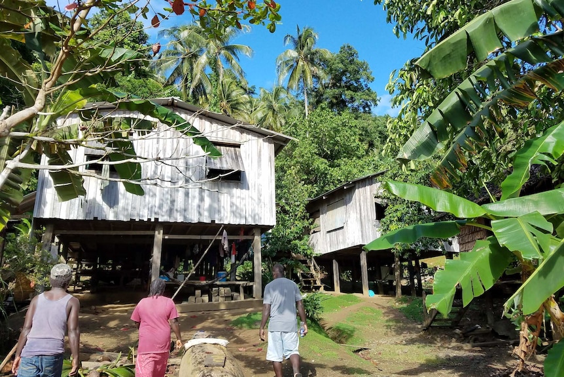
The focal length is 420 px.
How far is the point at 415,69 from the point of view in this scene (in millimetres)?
8297

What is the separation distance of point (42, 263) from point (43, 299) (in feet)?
20.1

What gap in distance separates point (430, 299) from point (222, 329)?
26.7 ft

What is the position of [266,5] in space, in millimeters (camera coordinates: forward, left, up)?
(5324, 197, 2340)

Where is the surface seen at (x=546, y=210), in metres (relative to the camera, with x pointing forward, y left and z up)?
(4.16, -2.65, -0.22)

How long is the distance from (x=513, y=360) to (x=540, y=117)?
565cm

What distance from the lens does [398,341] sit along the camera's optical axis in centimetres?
1236

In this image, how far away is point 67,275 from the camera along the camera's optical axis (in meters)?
4.52

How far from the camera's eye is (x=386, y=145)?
8.67m

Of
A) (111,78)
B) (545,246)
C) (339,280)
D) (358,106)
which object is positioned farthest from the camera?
(358,106)

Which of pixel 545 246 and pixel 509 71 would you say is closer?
pixel 545 246

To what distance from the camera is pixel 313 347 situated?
8891 mm

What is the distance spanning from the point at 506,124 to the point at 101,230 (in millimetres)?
13248

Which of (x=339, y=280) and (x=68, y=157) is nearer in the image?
(x=68, y=157)

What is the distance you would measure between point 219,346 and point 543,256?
4315mm

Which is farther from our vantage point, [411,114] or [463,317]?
[463,317]

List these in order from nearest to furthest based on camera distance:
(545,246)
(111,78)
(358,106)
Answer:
(545,246), (111,78), (358,106)

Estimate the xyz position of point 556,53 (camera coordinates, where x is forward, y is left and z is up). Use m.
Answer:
(5.20, -3.44, 1.69)

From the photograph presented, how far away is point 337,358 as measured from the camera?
8398 mm

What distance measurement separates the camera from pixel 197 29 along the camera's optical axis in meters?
27.5

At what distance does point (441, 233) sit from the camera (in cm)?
523

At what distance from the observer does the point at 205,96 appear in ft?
109

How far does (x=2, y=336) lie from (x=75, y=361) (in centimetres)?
420
